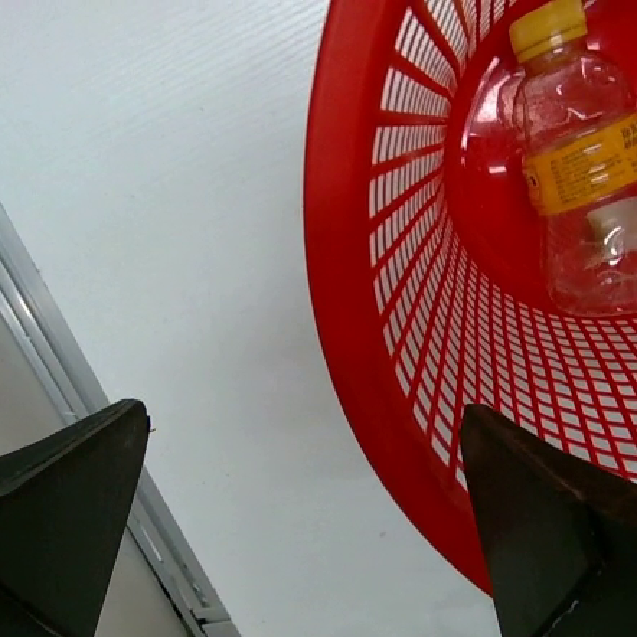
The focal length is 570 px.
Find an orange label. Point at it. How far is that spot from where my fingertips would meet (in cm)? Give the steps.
Where the fingertips would meet: pixel (300, 415), depth: about 14.9 cm
Orange label: pixel (608, 159), depth: about 25.2 cm
Forward = object depth - fingertip depth = 25.2 - 14.9 = 10.3 cm
Right of the fingertips: about 13.5 cm
Down from the fingertips: about -10.3 cm
Total distance = sqrt(forward^2 + right^2 + down^2) = sqrt(10.3^2 + 13.5^2 + (-10.3)^2) = 19.9 cm
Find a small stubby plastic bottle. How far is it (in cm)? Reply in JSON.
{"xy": [614, 244], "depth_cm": 27.0}
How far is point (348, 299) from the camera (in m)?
0.130
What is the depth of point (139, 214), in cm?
34.7
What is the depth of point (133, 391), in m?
0.399
